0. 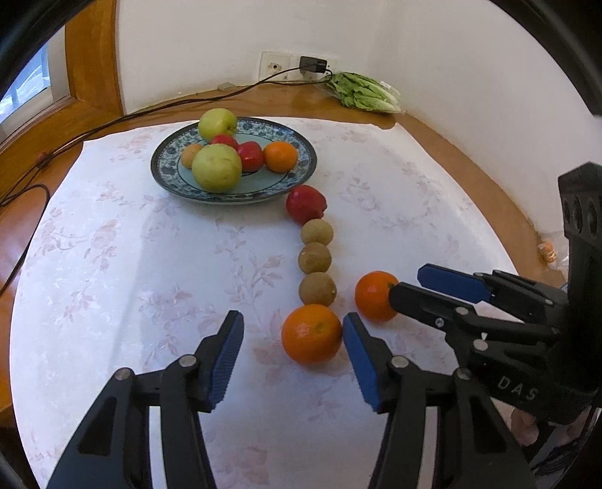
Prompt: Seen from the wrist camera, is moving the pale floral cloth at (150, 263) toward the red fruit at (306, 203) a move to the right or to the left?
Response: right

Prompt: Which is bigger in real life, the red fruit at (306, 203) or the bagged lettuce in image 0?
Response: the bagged lettuce

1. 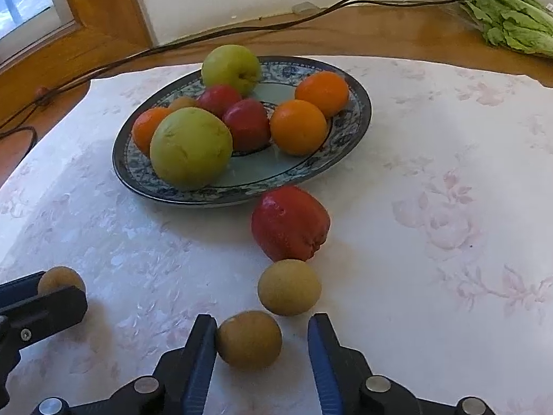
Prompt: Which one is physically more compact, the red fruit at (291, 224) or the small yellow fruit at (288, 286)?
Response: the small yellow fruit

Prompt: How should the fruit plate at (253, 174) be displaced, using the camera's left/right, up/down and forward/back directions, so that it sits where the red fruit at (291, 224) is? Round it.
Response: 2 centimetres to the right, 3 centimetres down and 5 centimetres back

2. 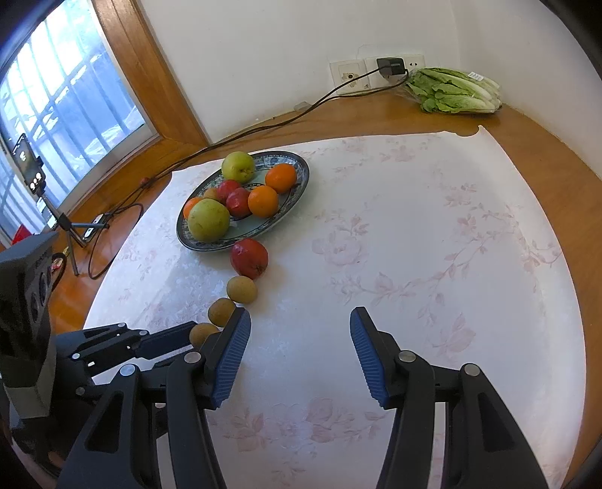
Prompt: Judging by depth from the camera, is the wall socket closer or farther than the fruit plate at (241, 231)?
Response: farther

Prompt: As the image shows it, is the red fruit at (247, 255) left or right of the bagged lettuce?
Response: left

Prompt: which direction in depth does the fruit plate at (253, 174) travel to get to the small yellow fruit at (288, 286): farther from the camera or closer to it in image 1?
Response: closer

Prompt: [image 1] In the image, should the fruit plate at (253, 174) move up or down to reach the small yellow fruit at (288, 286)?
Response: down

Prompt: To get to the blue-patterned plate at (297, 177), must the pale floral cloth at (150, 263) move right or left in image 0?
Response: right

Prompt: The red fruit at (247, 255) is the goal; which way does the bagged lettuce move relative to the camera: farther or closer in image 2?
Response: closer

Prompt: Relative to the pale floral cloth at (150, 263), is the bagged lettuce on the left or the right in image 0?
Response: right

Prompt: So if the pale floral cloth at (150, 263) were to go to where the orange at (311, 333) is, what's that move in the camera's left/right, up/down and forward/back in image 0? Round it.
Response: 11 centimetres to the right, 3 centimetres down and 4 centimetres back

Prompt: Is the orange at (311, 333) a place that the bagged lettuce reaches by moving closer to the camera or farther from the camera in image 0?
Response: closer

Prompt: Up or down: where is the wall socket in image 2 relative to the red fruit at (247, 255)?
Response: up

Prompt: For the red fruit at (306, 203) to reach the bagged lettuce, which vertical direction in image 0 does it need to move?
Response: up

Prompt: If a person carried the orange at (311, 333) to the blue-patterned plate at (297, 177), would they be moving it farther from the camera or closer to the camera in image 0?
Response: farther

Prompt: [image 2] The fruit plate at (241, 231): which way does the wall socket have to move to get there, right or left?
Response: left

